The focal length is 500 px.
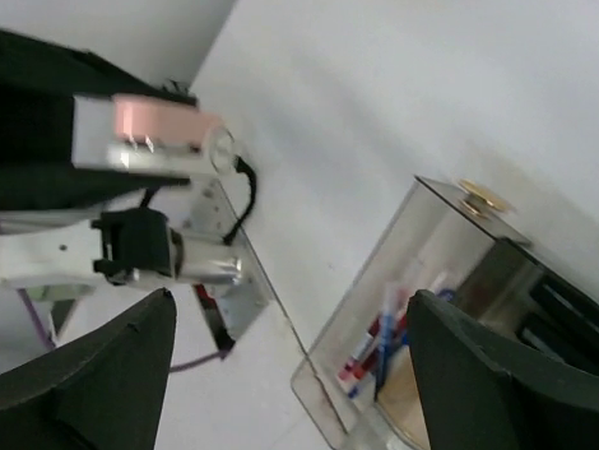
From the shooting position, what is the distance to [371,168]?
48.9cm

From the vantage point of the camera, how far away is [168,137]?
203mm

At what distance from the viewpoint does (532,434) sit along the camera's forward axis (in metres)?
0.072

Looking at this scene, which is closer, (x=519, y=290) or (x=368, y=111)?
(x=519, y=290)

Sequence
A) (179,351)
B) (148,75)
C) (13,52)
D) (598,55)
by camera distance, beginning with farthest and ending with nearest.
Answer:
(148,75) > (179,351) > (598,55) > (13,52)

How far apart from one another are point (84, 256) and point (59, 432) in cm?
46.5

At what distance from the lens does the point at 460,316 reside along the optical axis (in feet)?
0.386

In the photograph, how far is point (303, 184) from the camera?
0.556 meters

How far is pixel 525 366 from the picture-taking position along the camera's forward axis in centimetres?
8.7

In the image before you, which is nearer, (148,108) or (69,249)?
(148,108)

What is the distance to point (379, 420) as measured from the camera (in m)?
0.451

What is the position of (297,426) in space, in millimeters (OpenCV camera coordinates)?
(-2, 210, 521)

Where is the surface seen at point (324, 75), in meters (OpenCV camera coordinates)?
(0.027, -0.163, 0.549)

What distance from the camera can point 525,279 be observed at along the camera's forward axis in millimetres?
369

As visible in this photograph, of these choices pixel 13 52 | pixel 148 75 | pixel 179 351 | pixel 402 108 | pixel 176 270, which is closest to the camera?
pixel 13 52

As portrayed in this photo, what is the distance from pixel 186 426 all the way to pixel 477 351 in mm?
651

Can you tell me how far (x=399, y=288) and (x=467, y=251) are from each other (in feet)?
0.231

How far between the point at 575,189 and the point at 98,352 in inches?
13.87

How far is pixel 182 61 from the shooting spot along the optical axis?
0.818 metres

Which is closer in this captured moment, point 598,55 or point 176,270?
point 598,55

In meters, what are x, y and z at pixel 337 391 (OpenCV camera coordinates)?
(0.037, 0.165, 0.494)

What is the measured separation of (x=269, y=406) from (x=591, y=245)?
0.367 m

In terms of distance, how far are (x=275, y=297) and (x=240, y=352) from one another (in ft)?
0.291
